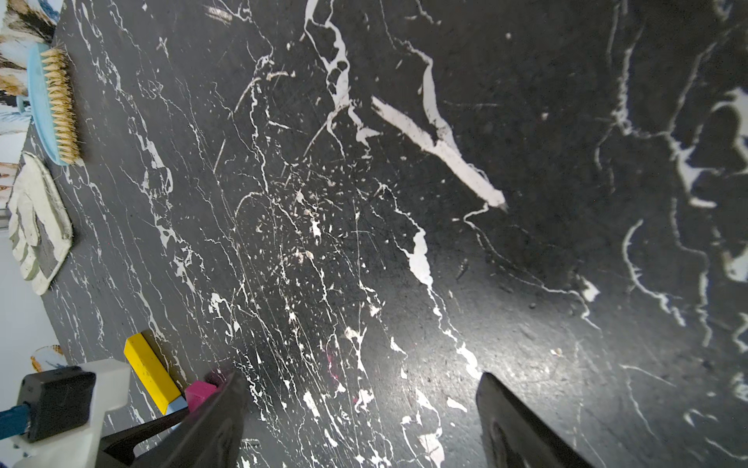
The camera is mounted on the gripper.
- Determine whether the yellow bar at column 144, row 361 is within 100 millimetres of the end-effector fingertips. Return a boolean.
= False
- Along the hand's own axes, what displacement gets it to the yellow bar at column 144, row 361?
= Left 250 millimetres, then down 163 millimetres, then forward 142 millimetres
